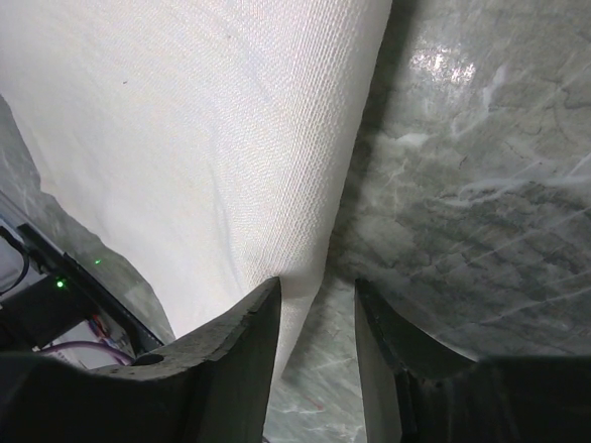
In the pointing direction, the distance still to close between the jaws and the cloth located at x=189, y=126 is 0.05 m.
Horizontally, the cloth is offset from the gripper to the left.
